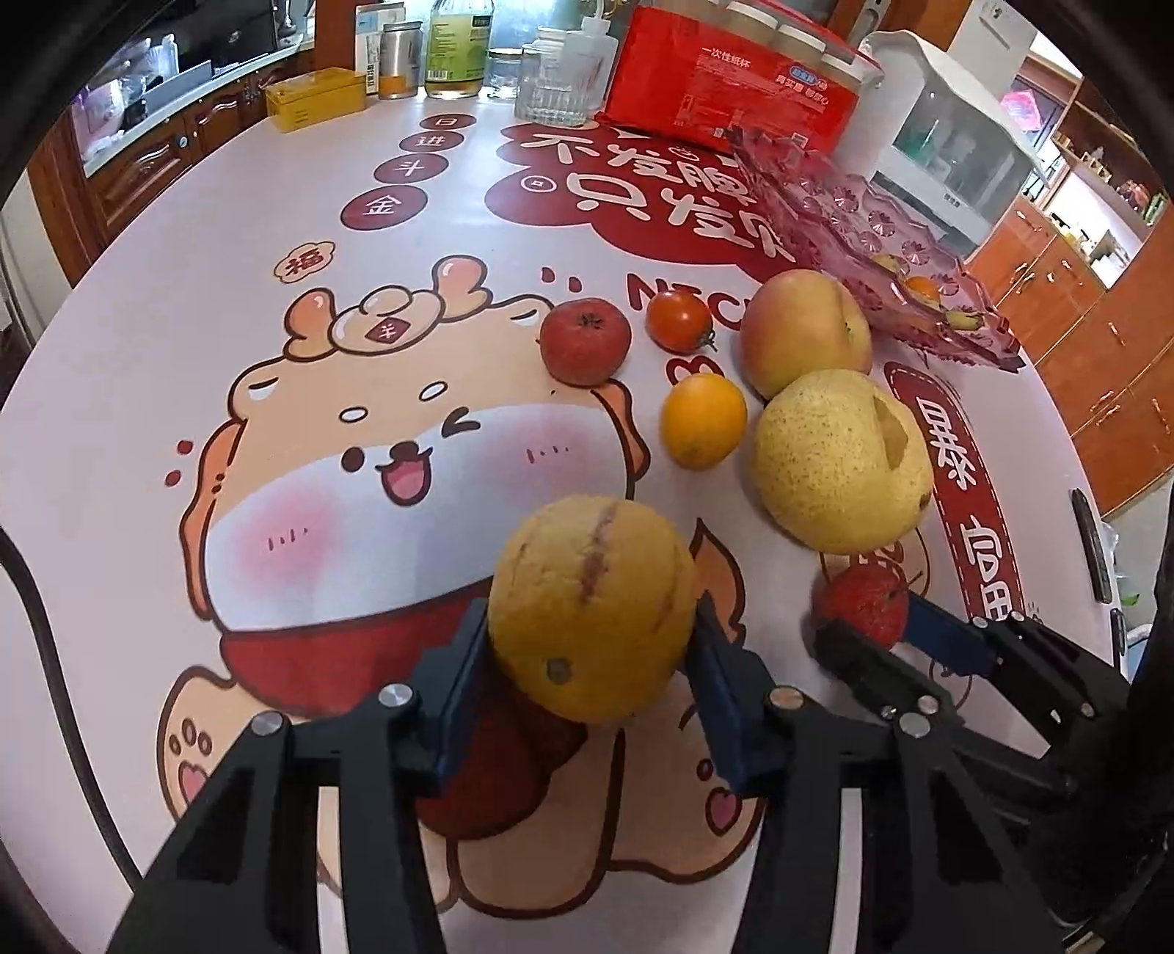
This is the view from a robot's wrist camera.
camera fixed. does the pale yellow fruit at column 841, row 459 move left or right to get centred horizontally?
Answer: left
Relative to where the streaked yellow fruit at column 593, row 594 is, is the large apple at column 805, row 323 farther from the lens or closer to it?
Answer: farther
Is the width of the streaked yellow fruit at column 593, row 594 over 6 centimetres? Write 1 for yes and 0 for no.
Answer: 0
